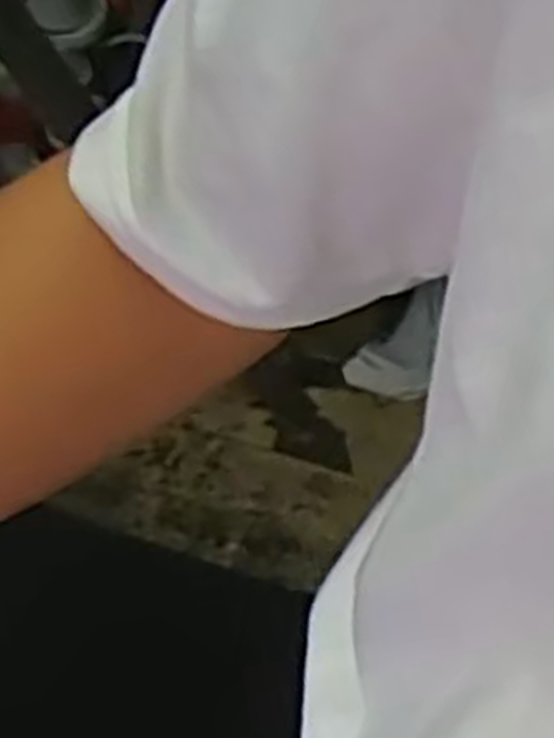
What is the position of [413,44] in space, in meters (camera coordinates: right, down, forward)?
(0.028, -0.067, 0.246)

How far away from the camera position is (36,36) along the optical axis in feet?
4.135

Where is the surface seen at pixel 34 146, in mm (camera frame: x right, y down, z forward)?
(-329, -305, 1670)

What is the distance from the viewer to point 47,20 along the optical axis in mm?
1771

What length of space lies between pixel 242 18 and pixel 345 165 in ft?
0.146

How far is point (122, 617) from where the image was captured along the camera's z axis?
61.0cm

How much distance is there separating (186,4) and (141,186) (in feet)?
0.160

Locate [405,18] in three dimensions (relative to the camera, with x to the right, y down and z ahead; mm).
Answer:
(26, -72, 244)

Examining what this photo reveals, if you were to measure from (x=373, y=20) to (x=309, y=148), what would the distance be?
0.039m

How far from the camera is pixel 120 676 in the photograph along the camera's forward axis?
0.601 metres

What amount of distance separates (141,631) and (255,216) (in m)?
0.353

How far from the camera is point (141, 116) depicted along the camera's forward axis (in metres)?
0.319

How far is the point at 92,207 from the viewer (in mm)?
341

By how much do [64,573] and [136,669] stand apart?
59 mm

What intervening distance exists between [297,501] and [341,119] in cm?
125.3

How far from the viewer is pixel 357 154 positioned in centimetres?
27.5

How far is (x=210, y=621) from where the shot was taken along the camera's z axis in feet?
2.025

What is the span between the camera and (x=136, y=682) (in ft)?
1.974
